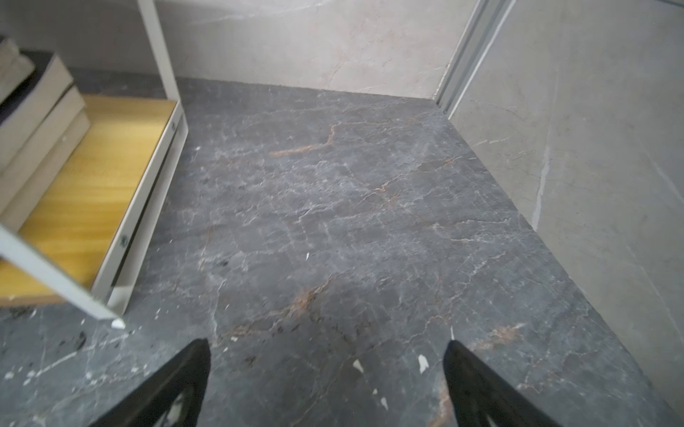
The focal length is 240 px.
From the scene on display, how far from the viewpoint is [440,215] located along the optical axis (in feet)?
0.90

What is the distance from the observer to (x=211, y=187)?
243 millimetres

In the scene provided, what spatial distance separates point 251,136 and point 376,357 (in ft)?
0.87

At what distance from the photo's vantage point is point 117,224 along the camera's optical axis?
0.16 m

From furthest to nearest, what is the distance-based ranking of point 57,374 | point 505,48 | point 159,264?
point 505,48 > point 159,264 > point 57,374

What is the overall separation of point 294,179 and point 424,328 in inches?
7.33

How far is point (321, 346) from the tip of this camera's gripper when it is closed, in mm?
88

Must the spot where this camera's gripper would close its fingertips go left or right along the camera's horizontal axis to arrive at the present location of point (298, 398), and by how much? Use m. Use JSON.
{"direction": "left", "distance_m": 0.020}

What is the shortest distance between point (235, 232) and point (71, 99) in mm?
159

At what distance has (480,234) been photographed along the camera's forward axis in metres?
0.27

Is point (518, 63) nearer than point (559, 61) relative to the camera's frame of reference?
No

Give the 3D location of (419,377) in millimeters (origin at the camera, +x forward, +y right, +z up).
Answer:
(172, 65, -110)

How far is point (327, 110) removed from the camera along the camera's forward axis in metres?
0.37

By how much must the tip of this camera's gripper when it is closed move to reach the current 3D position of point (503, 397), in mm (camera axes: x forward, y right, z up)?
(-31, 46, 5)

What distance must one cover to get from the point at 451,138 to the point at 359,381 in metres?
0.36

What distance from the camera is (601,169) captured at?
26.7 centimetres

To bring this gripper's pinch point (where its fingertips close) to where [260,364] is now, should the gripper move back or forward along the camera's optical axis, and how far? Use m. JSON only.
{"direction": "forward", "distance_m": 0.066}

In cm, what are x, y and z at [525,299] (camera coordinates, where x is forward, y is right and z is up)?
(22.6, 18.6, -7.5)

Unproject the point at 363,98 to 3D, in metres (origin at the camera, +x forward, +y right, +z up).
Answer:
(0.413, 0.060, 0.187)

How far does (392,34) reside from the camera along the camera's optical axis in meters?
0.39

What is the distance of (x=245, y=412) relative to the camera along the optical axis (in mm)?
145

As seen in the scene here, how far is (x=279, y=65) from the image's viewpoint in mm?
393

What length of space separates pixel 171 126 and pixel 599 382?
42.6 cm

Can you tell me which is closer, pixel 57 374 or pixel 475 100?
pixel 57 374

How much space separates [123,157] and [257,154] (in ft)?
0.41

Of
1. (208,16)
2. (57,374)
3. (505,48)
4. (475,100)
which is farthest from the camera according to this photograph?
(475,100)

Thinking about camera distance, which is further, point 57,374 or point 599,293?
point 599,293
